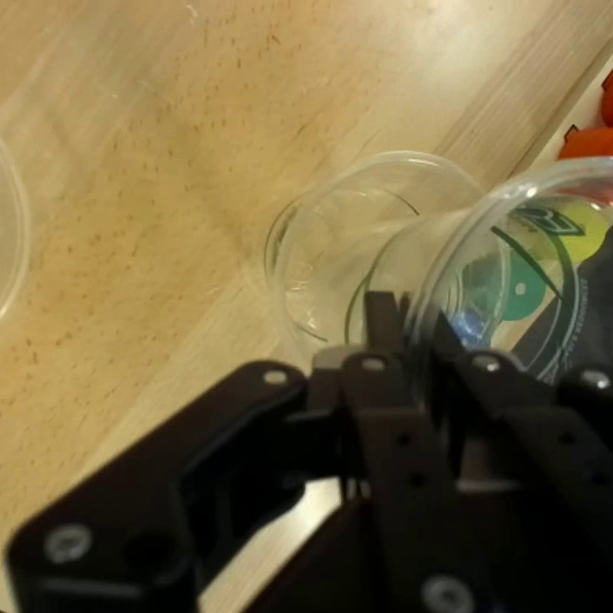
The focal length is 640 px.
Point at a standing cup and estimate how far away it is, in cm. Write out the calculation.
Position in the image: (323, 261)
Edges: (280, 312), (428, 154)
Span in the image = sqrt((428 - 280)^2 + (312 - 154)^2) = 216 px
Actual span ≈ 11.2 cm
Depth = focal length * actual span / span in the image = 640 * 11.2 / 216 = 33.2 cm
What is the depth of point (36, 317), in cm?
29.0
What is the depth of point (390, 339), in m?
0.14
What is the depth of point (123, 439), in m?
0.31
